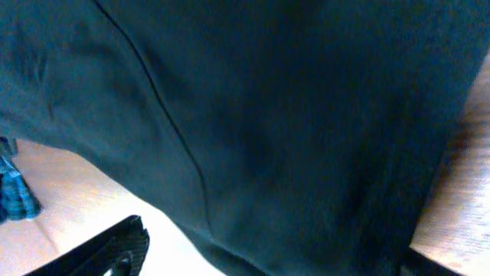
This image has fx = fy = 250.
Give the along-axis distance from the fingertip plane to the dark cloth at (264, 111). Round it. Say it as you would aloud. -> two centimetres
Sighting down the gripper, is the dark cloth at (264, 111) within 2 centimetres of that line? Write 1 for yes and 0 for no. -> 0
